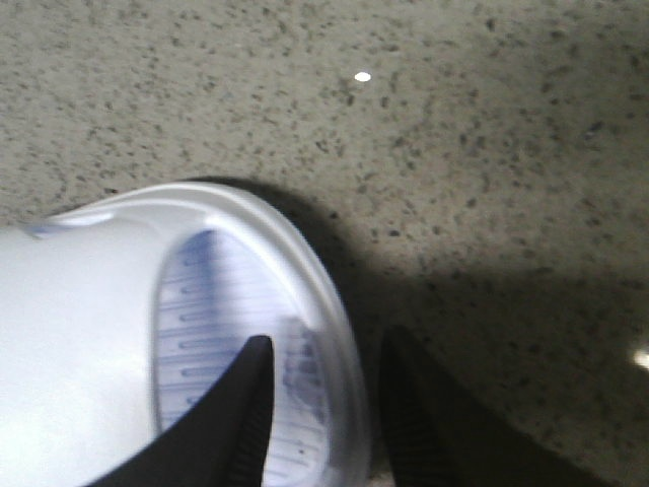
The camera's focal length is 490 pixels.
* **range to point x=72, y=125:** 19.8 cm.
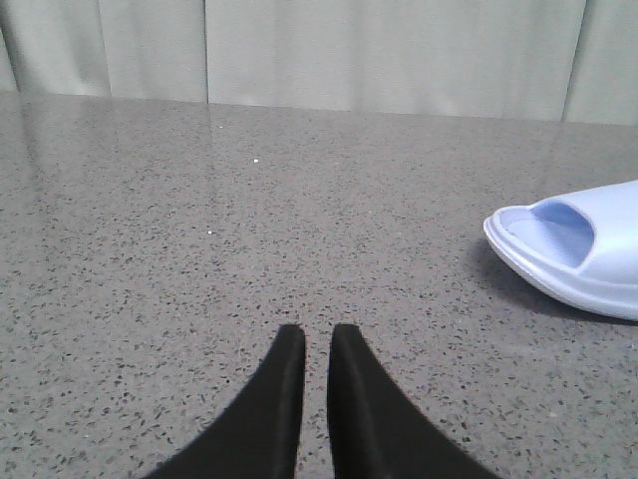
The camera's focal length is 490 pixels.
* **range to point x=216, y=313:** 24.9 cm.
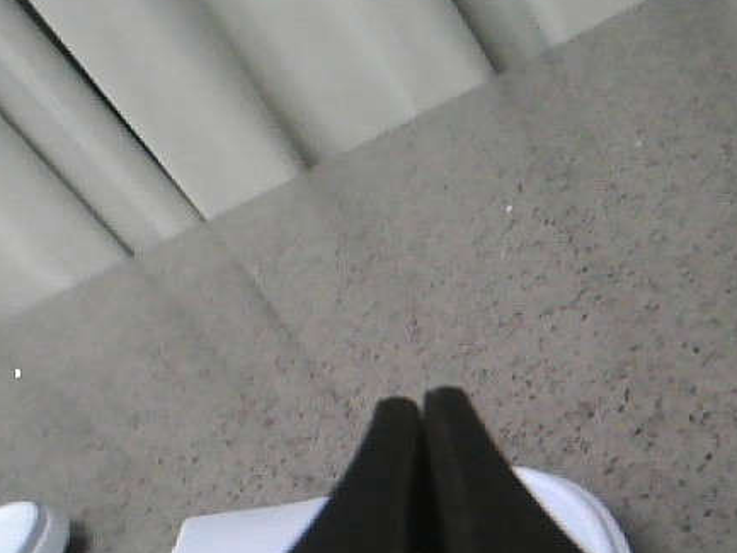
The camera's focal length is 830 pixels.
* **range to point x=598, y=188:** 39.8 cm.
